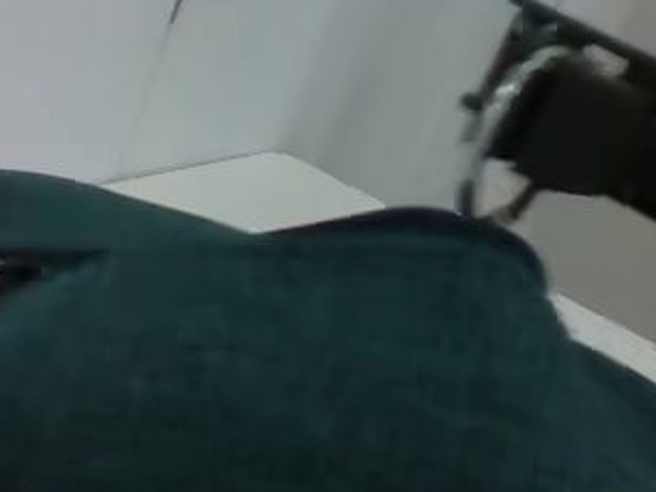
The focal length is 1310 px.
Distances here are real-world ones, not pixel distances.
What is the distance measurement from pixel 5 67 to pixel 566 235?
1.353 metres

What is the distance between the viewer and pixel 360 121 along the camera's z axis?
3.563 ft

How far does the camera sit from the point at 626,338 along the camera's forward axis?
0.876m

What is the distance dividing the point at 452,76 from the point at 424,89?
0.057 meters

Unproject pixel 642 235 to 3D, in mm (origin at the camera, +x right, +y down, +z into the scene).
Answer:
(446, -15, 1855)

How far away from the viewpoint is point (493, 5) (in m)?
1.235

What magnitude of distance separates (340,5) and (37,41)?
1.088 ft

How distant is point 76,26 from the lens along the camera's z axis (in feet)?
2.222

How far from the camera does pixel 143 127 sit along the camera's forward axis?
2.581 ft

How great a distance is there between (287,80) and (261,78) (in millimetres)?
39

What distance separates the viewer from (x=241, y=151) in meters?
0.921

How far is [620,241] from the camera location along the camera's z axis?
1869mm

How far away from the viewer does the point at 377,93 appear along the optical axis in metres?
1.087

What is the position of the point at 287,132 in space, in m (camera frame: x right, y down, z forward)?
(-0.031, -0.085, 0.969)
